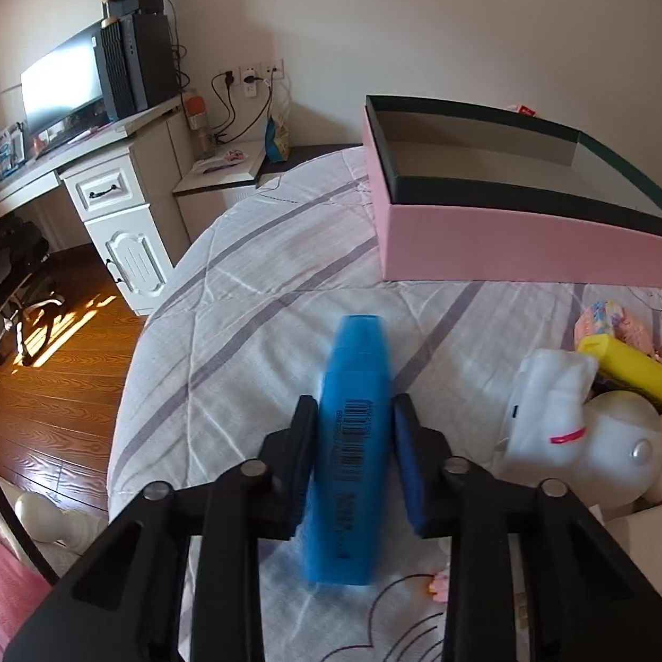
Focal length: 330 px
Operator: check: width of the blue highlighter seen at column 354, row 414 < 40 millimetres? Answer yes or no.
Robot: Yes
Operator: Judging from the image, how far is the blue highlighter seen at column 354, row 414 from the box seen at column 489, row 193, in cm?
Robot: The distance is about 11.8 centimetres.
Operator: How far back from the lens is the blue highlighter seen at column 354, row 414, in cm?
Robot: I'd say 10.4 centimetres.
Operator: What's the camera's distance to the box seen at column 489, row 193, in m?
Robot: The depth is 0.138 metres.
